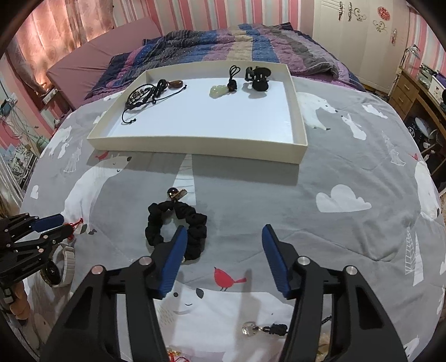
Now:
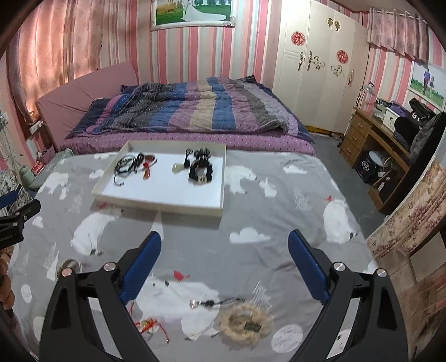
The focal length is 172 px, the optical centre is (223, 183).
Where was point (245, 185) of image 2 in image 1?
[323, 119]
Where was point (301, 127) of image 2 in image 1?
[352, 75]
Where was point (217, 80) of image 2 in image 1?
[250, 26]
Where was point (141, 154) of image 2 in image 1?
[162, 81]
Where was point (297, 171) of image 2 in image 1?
[378, 114]
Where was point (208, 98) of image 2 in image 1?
[244, 40]
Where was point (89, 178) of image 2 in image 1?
[92, 125]
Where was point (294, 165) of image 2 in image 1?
[372, 105]
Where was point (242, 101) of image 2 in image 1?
[283, 43]
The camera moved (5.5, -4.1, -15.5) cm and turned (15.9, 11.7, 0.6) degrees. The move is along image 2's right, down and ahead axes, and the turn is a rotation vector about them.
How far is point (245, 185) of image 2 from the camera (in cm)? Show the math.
In image 1: (323, 119)
Lens distortion: too large to triangulate
Estimated depth ≈ 42.9 cm
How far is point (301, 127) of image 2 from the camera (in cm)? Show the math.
In image 1: (352, 75)
Lens distortion: too large to triangulate
Estimated depth ≈ 120.0 cm
